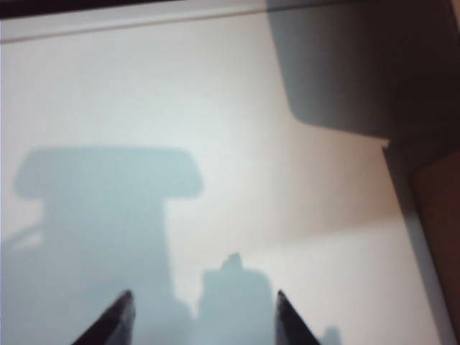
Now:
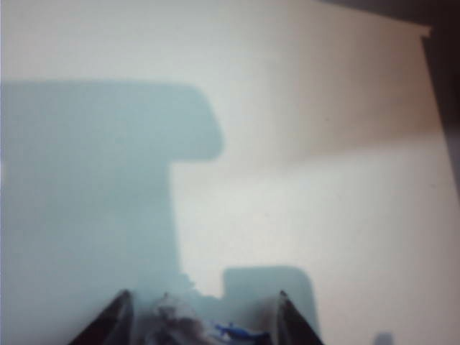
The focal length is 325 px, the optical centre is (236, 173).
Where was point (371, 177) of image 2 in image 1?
[350, 251]
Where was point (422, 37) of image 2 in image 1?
[383, 148]
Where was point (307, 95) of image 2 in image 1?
[299, 190]
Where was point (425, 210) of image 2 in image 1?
[393, 277]
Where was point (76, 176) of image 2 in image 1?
[131, 254]
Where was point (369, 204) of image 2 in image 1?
[349, 273]
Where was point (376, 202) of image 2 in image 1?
[355, 271]
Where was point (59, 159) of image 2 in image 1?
[119, 241]
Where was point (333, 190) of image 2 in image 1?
[321, 262]
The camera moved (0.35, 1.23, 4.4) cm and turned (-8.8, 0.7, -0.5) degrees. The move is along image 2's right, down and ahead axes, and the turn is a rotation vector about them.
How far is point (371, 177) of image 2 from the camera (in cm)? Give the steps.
In image 1: (350, 251)
Lens distortion: small
With the camera's turn undone = (350, 251) rotated by (8.8, -0.7, 0.5) degrees = (342, 200)
Parallax in x = 342 - 371 = -29 px
Pixels from centre = 342 - 236 = 106 px
Depth = (focal length × move right - pixels from centre × move ahead) / parallax = (325 × 0.35 - 106 × 4.4) / (-29) = (113.75 - 466.4) / (-29) = -352.65 / (-29) = 12.2 cm
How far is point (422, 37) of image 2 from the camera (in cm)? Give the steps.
In image 1: (383, 148)
Lens distortion: small
With the camera's turn undone = (383, 148) rotated by (8.8, -0.7, 0.5) degrees = (382, 98)
Parallax in y = 98 - 37 = 61 px
Pixels from centre = 98 - 173 = -75 px
Depth = (focal length × move down - pixels from centre × move ahead) / parallax = (325 × 1.23 - (-75) × 4.4) / 61 = (399.75 - (-330)) / 61 = 729.75 / 61 = 12.0 cm
